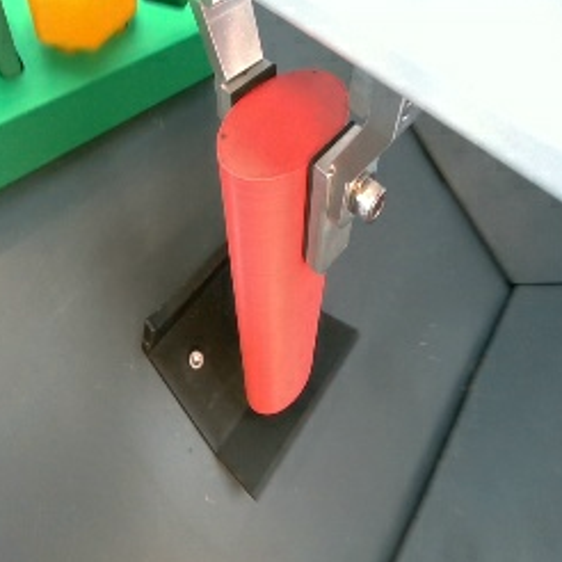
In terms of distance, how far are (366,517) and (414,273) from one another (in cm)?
18.0

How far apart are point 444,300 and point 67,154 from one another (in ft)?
1.171

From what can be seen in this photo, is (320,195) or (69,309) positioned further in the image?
(69,309)

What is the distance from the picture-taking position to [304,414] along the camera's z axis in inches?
9.74

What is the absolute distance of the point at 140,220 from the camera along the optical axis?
0.269m

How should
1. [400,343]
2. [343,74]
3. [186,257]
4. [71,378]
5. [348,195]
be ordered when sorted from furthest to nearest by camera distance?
[343,74] > [400,343] > [186,257] > [71,378] > [348,195]

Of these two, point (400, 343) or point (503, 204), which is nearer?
point (400, 343)

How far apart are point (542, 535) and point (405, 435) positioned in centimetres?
10.6

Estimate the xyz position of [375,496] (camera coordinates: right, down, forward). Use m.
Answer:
(0.079, 0.135, 0.297)

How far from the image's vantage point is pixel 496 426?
0.323 m

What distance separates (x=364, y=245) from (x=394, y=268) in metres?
0.036

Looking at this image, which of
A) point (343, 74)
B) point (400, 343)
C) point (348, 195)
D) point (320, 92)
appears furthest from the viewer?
point (343, 74)

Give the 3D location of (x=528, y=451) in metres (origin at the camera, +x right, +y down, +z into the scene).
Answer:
(0.210, 0.109, 0.307)

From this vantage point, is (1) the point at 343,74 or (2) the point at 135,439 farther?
(1) the point at 343,74

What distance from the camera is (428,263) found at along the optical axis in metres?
0.374

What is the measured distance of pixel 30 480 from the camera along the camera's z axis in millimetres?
211

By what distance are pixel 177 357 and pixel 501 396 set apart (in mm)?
296

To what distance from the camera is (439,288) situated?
0.373 metres

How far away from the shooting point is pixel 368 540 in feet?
0.944

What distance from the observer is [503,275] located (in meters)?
0.414

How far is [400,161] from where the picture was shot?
1.276 ft

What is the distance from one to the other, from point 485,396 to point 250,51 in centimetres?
32.6

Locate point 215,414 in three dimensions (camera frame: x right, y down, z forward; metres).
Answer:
(-0.047, 0.072, 0.254)
